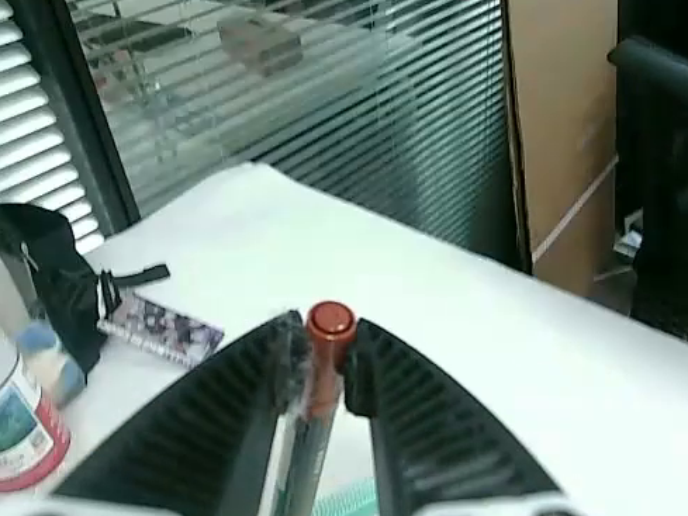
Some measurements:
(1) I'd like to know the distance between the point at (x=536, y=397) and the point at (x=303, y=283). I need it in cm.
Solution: 24.2
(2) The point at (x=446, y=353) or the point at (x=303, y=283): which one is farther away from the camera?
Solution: point at (x=303, y=283)
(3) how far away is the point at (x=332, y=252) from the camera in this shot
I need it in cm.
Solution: 66.7
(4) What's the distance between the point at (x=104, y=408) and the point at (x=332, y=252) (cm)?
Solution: 26.3
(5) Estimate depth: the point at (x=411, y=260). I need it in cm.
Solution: 64.4
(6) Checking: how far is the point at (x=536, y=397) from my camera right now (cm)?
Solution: 50.5
